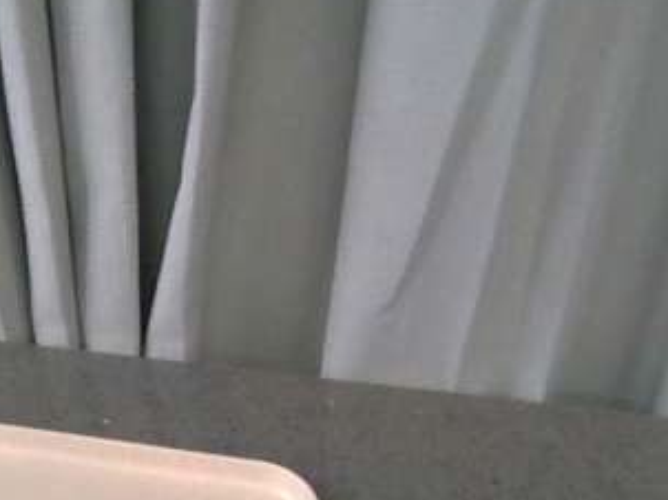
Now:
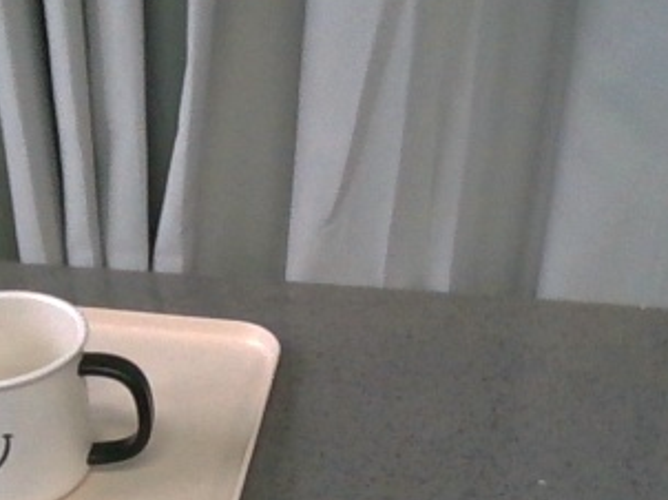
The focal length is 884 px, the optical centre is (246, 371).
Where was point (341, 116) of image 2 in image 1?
[414, 176]
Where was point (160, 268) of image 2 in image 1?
[155, 354]
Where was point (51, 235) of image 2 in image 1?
[13, 305]
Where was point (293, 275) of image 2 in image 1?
[331, 371]
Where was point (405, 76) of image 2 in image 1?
[512, 125]
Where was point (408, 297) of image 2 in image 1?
[486, 407]
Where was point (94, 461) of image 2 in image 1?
out of view
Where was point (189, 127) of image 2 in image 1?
[197, 180]
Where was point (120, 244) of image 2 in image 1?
[103, 322]
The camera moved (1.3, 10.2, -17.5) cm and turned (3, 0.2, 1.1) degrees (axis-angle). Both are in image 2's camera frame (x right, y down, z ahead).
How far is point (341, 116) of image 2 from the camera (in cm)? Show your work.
Same point in image 1: (414, 176)
Lens distortion: small
With the camera's turn undone = (414, 176) rotated by (-3, -0.2, -1.1) degrees = (406, 221)
Shift in y = 221 − 116 = 105 px
Pixels from centre = 221 − 371 = -150 px
Depth = (focal length × move down − pixels from centre × move ahead) ÷ shift = (884 × 10.2 − (-150) × (-17.5)) ÷ 105 = (9016.8 − 2625) ÷ 105 = 6391.8 ÷ 105 = 60.9 cm
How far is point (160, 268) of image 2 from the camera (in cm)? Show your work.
Same point in image 1: (155, 354)
Lens distortion: small
With the camera's turn undone = (155, 354) rotated by (-3, -0.2, -1.1) degrees = (152, 402)
Shift in y = 402 − 268 = 134 px
Pixels from centre = 402 − 371 = 31 px
Depth = (focal length × move down − pixels from centre × move ahead) ÷ shift = (884 × 10.2 − 31 × (-17.5)) ÷ 134 = (9016.8 − (-542.5)) ÷ 134 = 9559.3 ÷ 134 = 71.3 cm
